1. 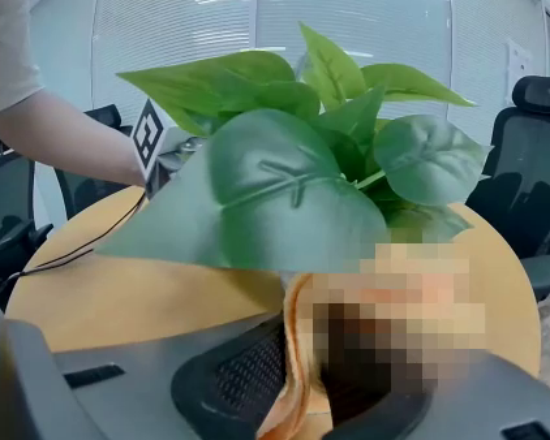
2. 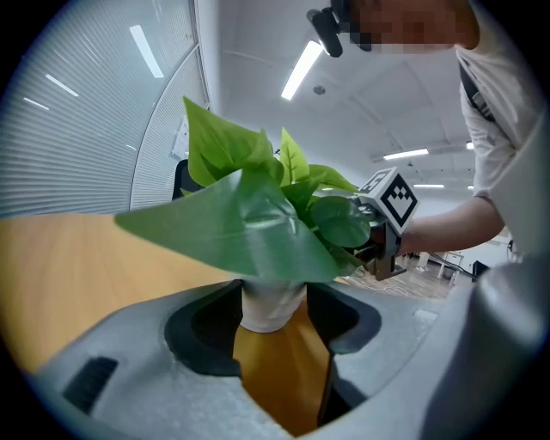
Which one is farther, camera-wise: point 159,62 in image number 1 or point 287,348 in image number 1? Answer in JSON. {"value": "point 159,62 in image number 1"}
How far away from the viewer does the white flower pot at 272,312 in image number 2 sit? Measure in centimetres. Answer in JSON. {"value_cm": 11.6}
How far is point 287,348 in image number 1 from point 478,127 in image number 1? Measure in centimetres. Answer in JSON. {"value_cm": 159.7}
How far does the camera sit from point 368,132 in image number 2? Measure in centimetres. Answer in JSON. {"value_cm": 288.1}
